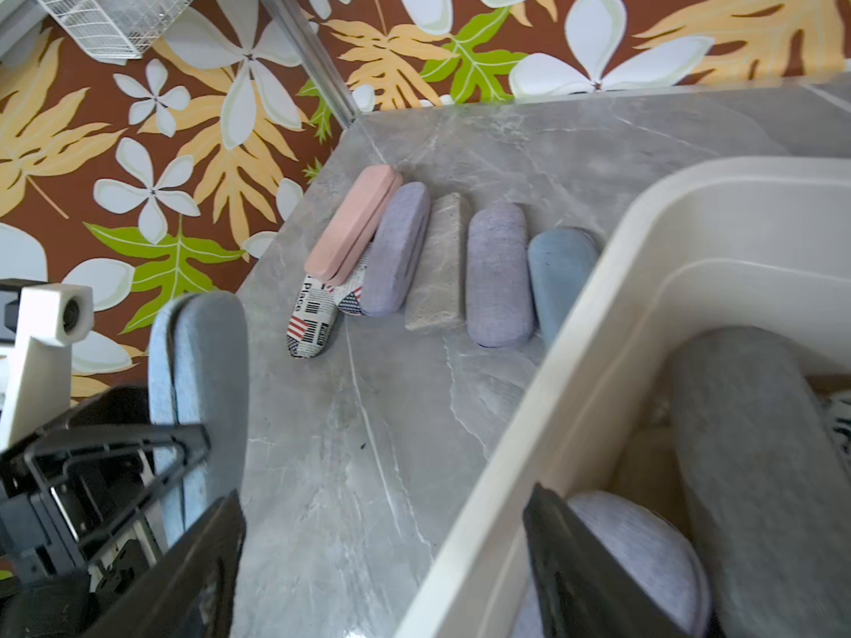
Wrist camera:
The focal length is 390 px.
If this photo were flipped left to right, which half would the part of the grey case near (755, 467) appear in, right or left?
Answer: left
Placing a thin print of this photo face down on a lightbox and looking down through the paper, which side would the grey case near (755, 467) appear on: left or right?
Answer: left
